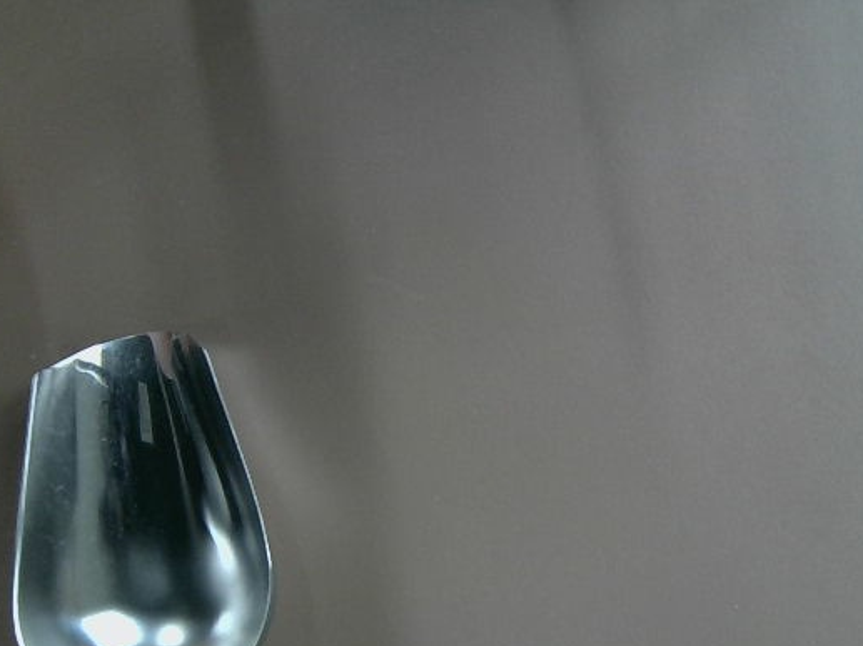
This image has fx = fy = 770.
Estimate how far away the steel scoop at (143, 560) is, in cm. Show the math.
True span ≈ 9.5 cm
Endpoints: (15, 560), (269, 560)
Span in the image = 269 − 15 = 254 px
Distance = focal length × true span ÷ span in the image = 770 × 9.5 ÷ 254 = 28.8 cm
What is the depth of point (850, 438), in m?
0.329
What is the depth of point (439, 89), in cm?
31.9
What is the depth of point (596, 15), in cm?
32.0
